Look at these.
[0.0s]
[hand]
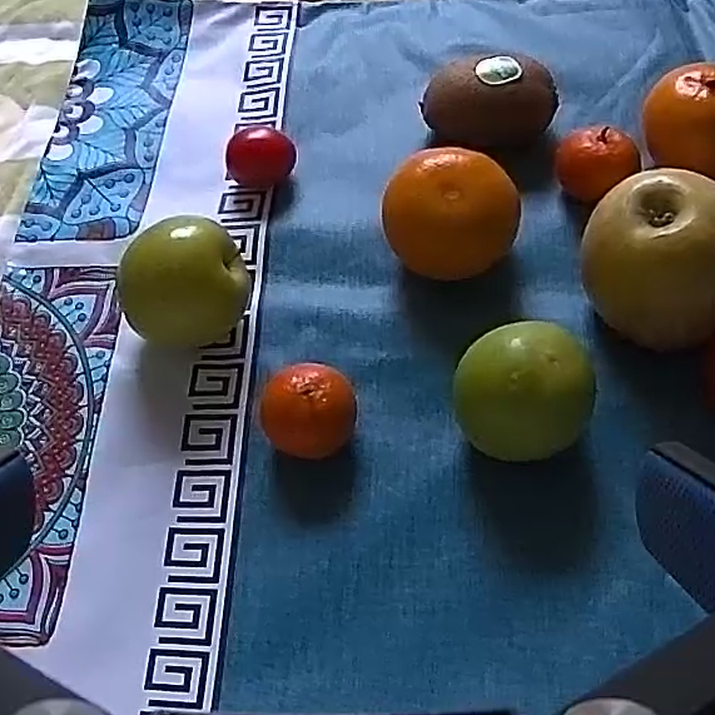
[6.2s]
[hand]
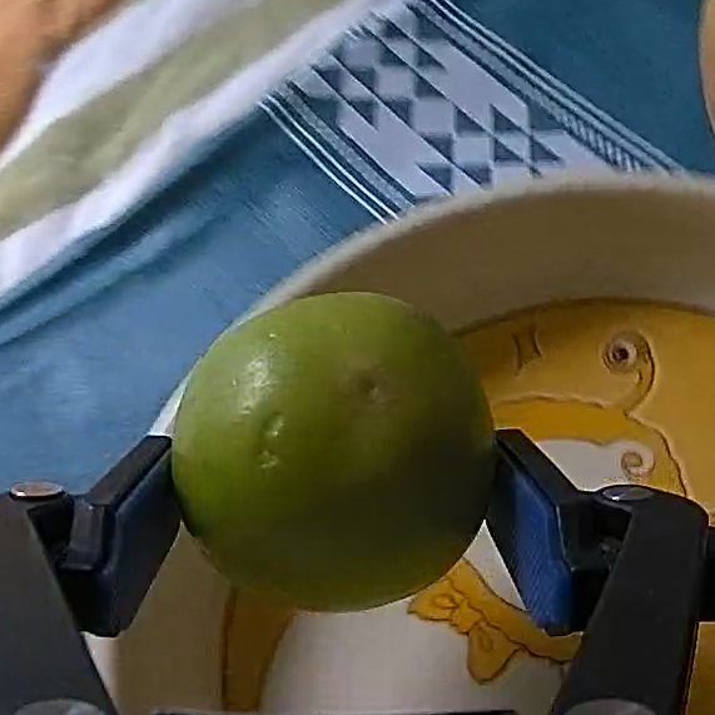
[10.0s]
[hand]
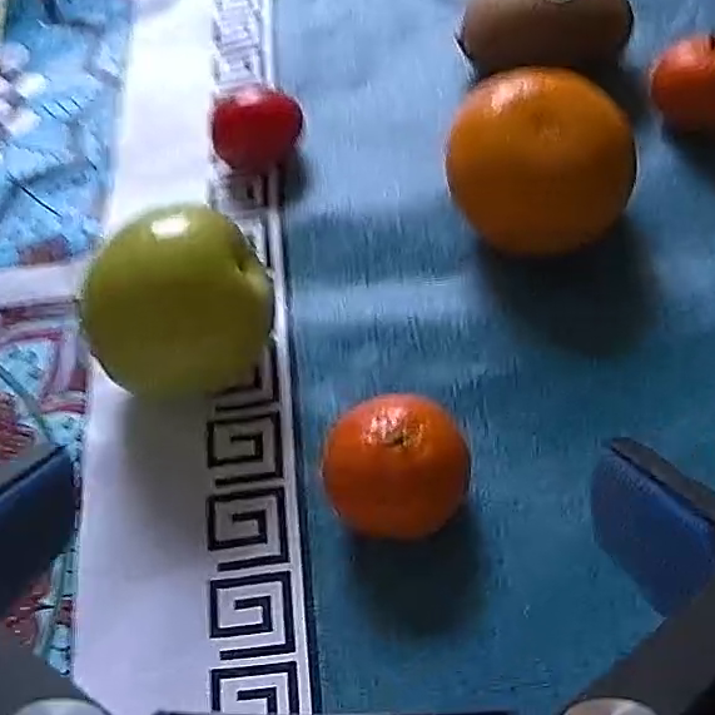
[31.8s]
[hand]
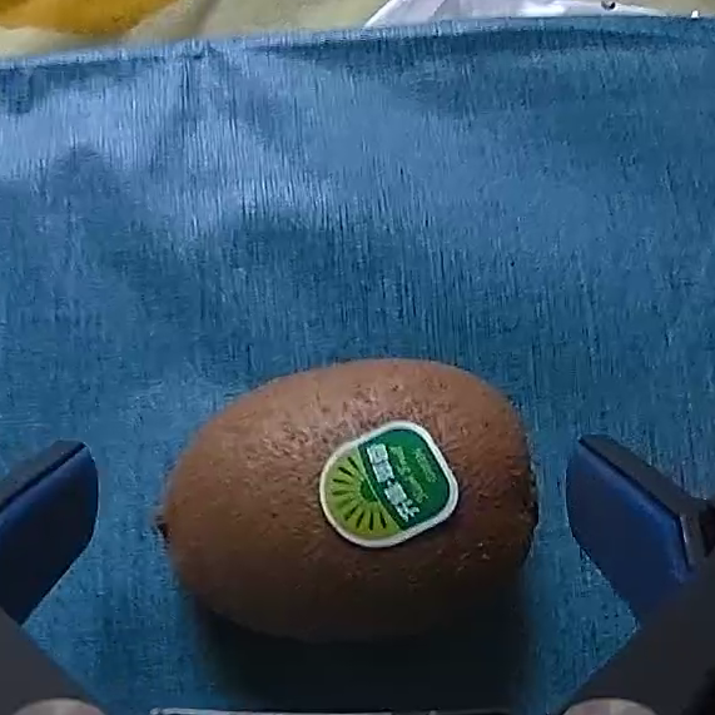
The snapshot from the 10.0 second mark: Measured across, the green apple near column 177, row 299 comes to 5.5 cm.
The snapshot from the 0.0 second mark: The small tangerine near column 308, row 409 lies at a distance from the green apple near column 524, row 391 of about 8.1 cm.
